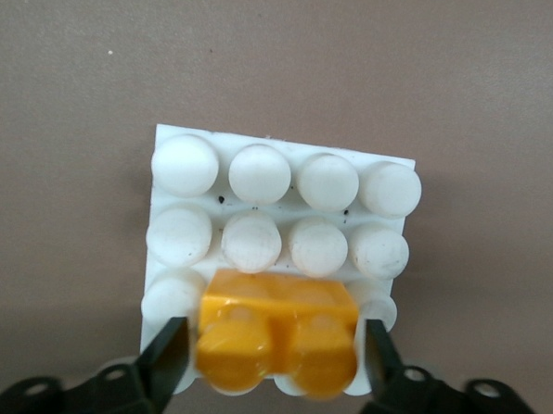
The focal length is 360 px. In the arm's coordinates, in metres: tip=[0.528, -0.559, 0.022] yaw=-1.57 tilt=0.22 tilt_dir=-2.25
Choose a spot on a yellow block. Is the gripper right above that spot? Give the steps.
Yellow block: at (266, 323)
Where the gripper would land: (277, 331)
Gap right in the image ≈ -0.006 m
Gap up in the image ≈ 0.017 m
Image right, in the arm's axes = (cos(yaw), sin(yaw)) = (cos(-1.57), sin(-1.57)) = (0.001, -1.000)
Image up, in the arm's axes = (-sin(yaw), cos(yaw)) = (1.000, 0.001)
Move = gap right × image right + gap up × image up = -0.006 × (0.001, -1.000) + 0.017 × (1.000, 0.001) = (0.017, 0.006) m
New position = tip + move = (0.528, -0.559) + (0.017, 0.006) = (0.545, -0.553) m
Length of the move = √(0.017² + 0.006²) = 0.018 m
Lined up (within 0.02 m)? 0.018 < 0.02, so yes
